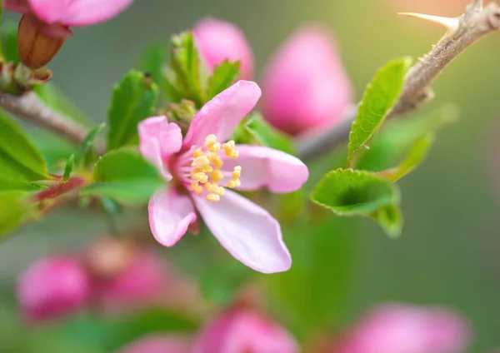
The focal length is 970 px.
### How wide is the pink flower at 215,171 from the gripper's point of view?
About 24 mm.

### Ignore everything else; how wide is the pink petal at 246,231?
About 7 mm.

### What is the maximum extent of the small green leaflet at 377,104?
About 15 mm.

### How far back from the lens is the flower center?
About 128 mm.

